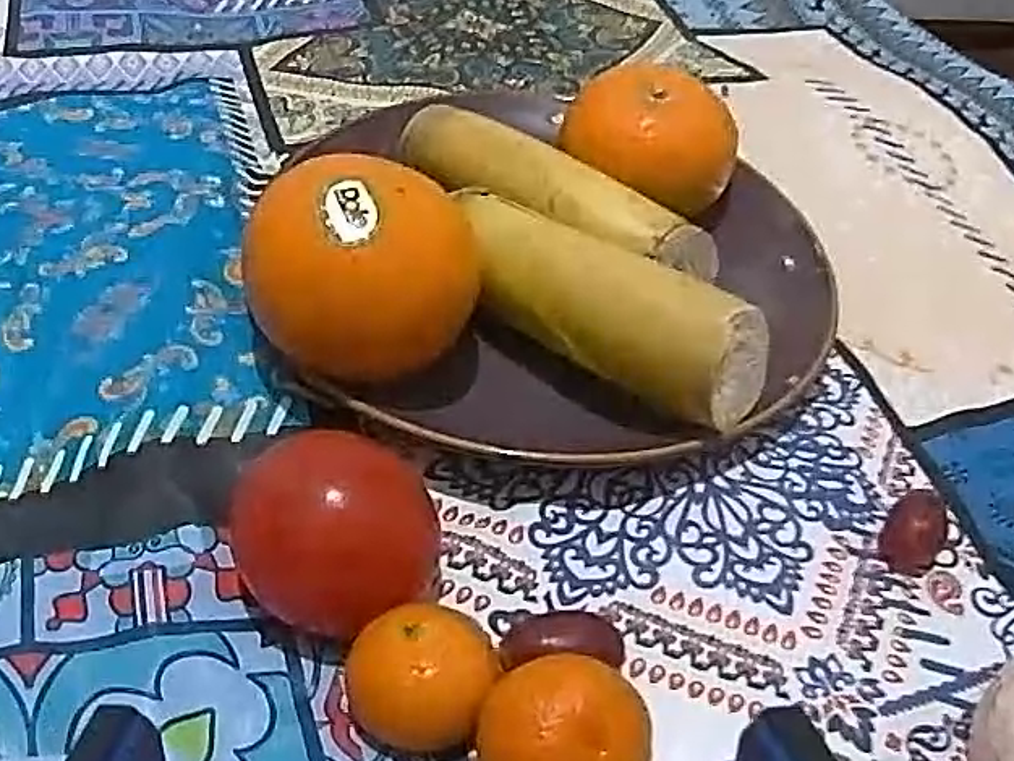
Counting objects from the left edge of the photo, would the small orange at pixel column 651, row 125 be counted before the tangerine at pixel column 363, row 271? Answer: no
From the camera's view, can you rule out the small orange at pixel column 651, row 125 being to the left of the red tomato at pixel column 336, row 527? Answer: yes
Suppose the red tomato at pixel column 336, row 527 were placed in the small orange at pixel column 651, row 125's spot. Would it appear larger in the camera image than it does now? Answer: no
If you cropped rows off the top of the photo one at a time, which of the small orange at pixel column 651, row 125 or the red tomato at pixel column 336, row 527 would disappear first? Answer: the small orange
